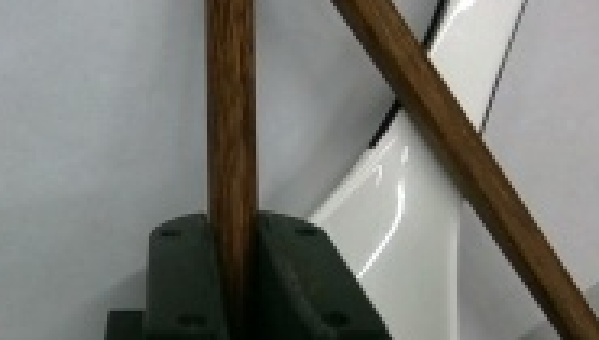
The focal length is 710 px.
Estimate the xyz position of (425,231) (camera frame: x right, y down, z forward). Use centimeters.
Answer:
(2.0, 1.0, 12.0)

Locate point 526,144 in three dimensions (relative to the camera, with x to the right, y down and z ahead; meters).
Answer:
(0.042, -0.005, 0.144)

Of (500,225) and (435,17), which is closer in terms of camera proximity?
(500,225)

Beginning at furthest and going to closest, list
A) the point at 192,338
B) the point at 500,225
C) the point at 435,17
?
the point at 435,17 > the point at 500,225 > the point at 192,338

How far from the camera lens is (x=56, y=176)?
0.364ft

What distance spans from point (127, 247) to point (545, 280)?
0.210 feet

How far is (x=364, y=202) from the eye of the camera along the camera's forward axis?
0.122 metres

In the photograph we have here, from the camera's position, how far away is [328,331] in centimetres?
7.2

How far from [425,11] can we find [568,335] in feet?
0.208

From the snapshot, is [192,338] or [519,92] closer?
[192,338]

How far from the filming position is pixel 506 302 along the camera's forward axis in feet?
0.454

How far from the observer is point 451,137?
0.343ft

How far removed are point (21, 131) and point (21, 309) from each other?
2.9 centimetres

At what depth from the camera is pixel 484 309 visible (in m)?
0.136

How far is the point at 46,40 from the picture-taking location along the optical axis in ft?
0.371

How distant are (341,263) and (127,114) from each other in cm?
5.0

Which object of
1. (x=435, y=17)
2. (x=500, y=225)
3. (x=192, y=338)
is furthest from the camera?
(x=435, y=17)

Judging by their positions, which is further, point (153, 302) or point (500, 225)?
point (500, 225)

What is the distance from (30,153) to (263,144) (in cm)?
4.0

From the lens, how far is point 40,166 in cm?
11.0

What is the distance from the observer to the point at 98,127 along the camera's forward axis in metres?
0.115

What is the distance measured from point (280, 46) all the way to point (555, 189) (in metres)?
0.061

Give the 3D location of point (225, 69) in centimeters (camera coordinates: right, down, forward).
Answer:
(-1.1, -1.4, 9.7)
